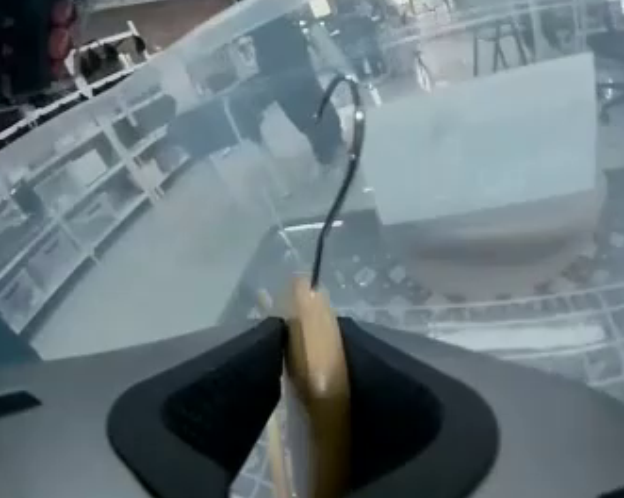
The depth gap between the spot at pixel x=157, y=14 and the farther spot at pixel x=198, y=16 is 0.62 m.
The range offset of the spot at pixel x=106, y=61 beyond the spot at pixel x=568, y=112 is 2.08 m.
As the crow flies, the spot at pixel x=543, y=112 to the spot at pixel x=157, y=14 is 5.37 m.
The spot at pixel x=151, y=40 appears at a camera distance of 3.22 m.
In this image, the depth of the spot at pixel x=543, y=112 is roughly 0.13 m.
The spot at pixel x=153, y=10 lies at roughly 3.14 m from the camera.
